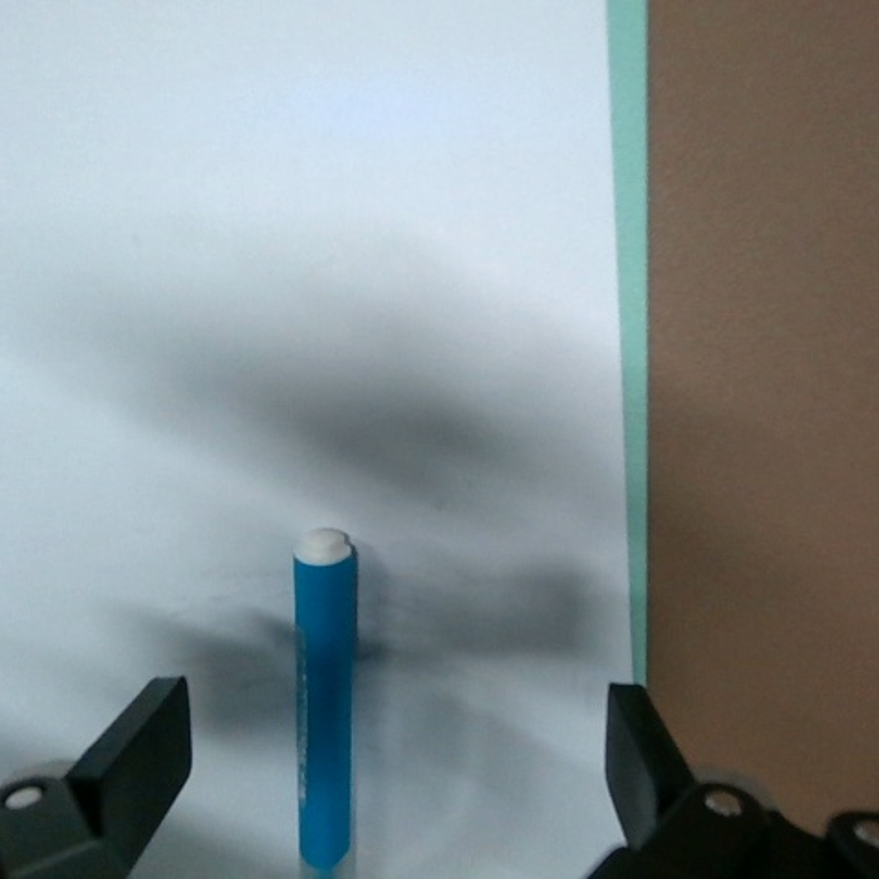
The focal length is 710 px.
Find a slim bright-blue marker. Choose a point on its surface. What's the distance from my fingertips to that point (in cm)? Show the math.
Where the fingertips would meet: pixel (404, 701), depth ~ 16.4 cm
Slim bright-blue marker: pixel (325, 696), depth ~ 19.6 cm
Forward = object depth - fingertip depth = 19.6 - 16.4 = 3.2 cm
Right of the fingertips ~ -2.4 cm
Down from the fingertips ~ 1.1 cm
Straight-line distance = sqrt(forward**2 + right**2 + down**2) = sqrt(3.2**2 + (-2.4)**2 + 1.1**2) = 4.1 cm
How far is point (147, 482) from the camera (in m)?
0.195
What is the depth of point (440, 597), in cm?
20.3
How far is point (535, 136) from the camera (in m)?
0.180
